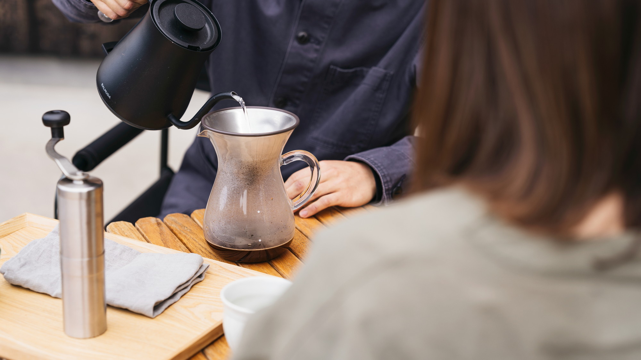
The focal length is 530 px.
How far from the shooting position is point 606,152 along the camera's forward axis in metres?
0.33

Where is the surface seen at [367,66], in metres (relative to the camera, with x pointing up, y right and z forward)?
(0.27, 0.11, 1.28)

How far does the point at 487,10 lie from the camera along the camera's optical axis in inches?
13.2

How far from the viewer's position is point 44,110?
3.33m

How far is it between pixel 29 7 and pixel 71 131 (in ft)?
4.29

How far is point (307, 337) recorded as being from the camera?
34 centimetres

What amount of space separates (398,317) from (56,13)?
4.22 m

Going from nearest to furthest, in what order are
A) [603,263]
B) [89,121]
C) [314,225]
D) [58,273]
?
[603,263], [58,273], [314,225], [89,121]

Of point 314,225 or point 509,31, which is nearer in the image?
point 509,31

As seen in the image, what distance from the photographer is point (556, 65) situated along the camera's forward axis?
322 mm

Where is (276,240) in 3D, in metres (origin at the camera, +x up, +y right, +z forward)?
(-0.09, -0.07, 0.79)

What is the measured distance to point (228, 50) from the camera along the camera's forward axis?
50.0 inches

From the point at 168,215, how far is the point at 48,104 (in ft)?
9.49

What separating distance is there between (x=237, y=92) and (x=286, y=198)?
559mm

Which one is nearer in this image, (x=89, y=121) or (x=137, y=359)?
(x=137, y=359)

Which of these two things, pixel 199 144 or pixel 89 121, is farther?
pixel 89 121

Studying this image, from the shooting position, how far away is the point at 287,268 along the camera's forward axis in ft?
2.61

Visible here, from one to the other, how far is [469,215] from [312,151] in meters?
0.97

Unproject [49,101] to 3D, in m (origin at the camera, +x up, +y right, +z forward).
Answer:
(0.51, -1.76, 3.45)

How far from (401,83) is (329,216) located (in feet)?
1.47

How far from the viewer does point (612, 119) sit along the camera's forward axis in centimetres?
33

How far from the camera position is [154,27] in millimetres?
737

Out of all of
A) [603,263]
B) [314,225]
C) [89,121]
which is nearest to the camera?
[603,263]
